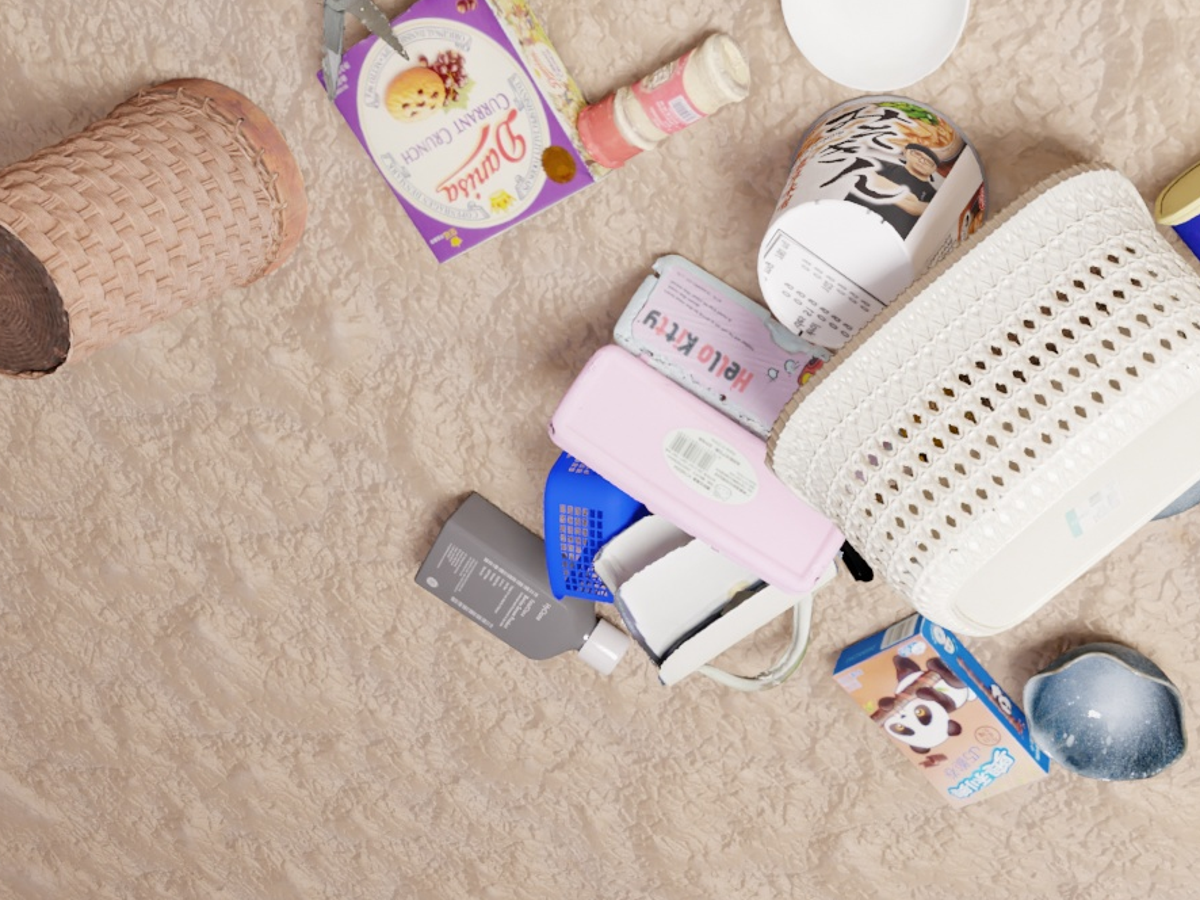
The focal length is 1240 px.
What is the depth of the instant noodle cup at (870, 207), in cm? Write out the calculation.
Edges: (763, 299), (960, 130)
Actual size ≈ 14.7 cm
Size in the image = √((960 − 763)² + (299 − 130)²) = 260 px
Distance from the camera = focal length × actual size ÷ size in the image = 1240 × 14.7 ÷ 260 = 70.1 cm
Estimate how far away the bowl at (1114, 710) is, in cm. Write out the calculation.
Edges: (1024, 710), (1182, 710)
Actual size ≈ 10.9 cm
Size in the image = 1182 − 1024 = 158 px
Distance from the camera = focal length × actual size ÷ size in the image = 1240 × 10.9 ÷ 158 = 85.5 cm
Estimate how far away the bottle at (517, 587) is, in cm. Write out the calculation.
Edges: (438, 532), (625, 656)
Actual size ≈ 17.9 cm
Size in the image = √((625 − 438)² + (656 − 532)²) = 224 px
Distance from the camera = focal length × actual size ÷ size in the image = 1240 × 17.9 ÷ 224 = 99.1 cm
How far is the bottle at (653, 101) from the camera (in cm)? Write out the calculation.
Edges: (583, 148), (745, 59)
Actual size ≈ 11.1 cm
Size in the image = √((745 − 583)² + (148 − 59)²) = 185 px
Distance from the camera = focal length × actual size ÷ size in the image = 1240 × 11.1 ÷ 185 = 74.4 cm
